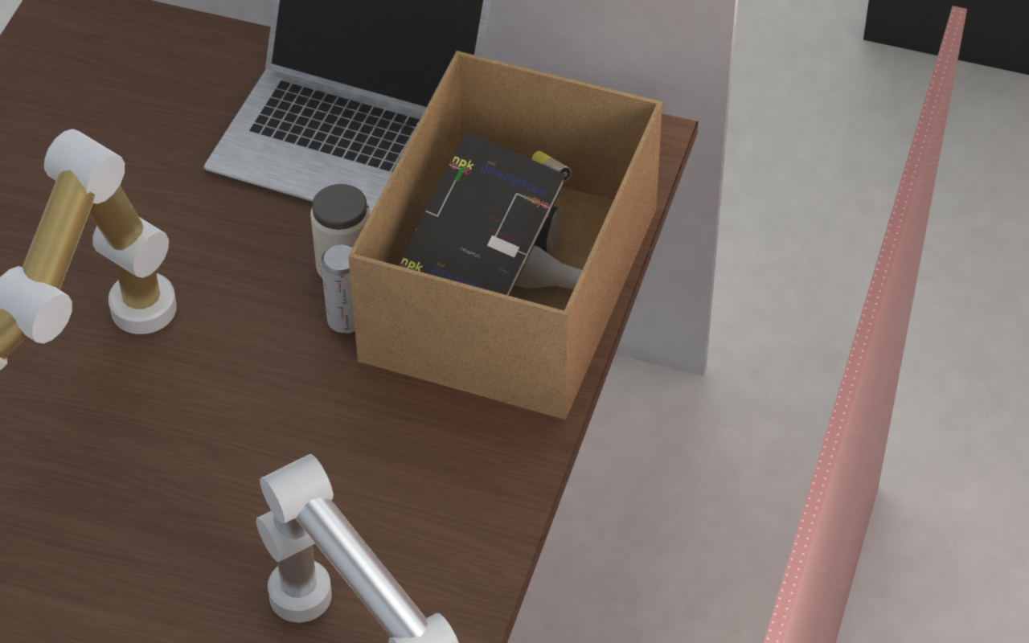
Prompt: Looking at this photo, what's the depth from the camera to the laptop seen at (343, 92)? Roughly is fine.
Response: 3.7 metres

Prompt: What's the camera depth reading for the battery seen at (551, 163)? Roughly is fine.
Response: 3.4 metres

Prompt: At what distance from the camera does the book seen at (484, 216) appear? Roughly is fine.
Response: 3.3 metres

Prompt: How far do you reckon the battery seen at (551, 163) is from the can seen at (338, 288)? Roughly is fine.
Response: 0.3 metres

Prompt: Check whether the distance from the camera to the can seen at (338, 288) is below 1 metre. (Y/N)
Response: N

